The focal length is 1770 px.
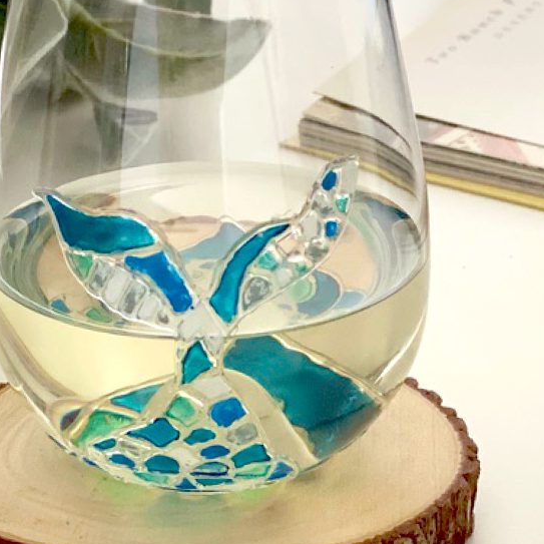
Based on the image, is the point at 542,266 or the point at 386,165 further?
the point at 542,266

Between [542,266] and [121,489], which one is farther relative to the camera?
[542,266]

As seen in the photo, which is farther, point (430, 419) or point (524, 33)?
point (524, 33)

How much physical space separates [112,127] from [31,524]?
0.12m

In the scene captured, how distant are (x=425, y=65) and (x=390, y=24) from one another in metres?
0.41

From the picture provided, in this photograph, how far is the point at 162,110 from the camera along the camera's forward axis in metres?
0.49

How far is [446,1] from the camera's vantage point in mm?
1052

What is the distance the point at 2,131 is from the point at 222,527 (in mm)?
134

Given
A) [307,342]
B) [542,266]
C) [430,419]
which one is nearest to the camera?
[307,342]

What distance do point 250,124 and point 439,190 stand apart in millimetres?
358

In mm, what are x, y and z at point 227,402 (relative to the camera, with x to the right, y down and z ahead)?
(-12, 36, 499)

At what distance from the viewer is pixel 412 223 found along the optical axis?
0.53m

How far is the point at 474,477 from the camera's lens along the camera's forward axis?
0.55m

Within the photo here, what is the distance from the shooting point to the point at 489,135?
33.9 inches

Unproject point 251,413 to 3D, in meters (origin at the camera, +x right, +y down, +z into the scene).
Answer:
(-0.01, 0.04, 0.50)

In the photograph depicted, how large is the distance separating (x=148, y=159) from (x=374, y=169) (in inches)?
2.7

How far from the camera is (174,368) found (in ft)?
1.63

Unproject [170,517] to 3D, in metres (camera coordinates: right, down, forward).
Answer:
(-0.03, 0.07, 0.53)

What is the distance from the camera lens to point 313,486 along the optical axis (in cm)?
55

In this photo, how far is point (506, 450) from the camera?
622 millimetres

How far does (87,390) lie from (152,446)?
0.08 ft

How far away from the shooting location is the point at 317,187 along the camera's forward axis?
1.66 ft

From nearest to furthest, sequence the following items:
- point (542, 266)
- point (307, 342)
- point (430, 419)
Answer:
point (307, 342)
point (430, 419)
point (542, 266)
